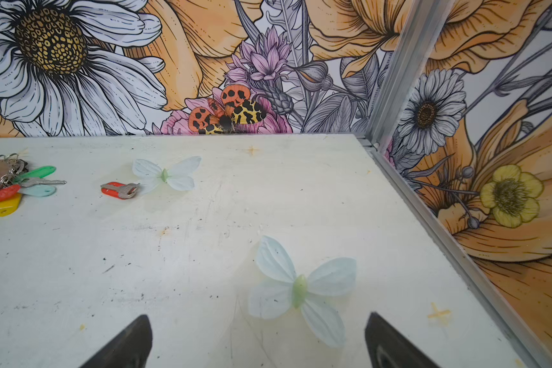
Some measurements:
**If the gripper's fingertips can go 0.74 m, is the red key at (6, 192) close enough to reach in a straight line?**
yes

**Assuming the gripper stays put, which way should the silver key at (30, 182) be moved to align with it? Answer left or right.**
right

